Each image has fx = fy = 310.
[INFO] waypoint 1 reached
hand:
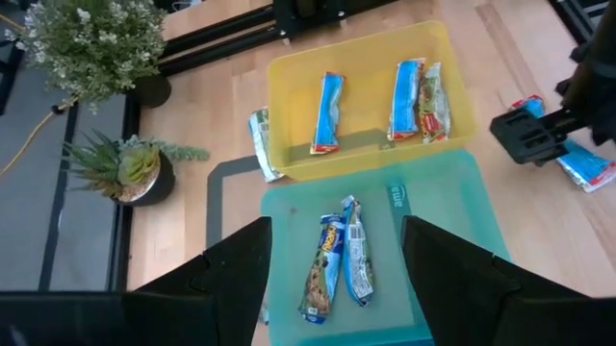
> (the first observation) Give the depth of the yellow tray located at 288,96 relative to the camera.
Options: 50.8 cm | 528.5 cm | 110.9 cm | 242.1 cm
50.8 cm
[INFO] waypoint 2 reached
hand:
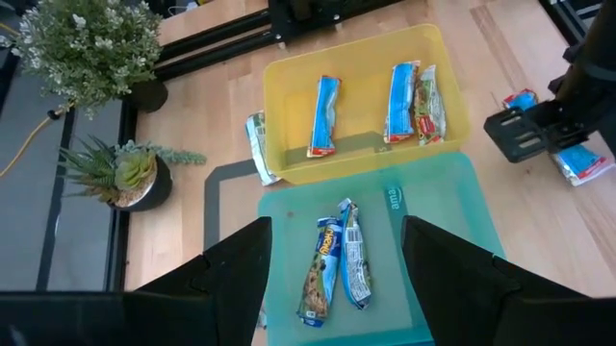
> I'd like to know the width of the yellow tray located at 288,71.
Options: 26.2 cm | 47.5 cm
26.2 cm
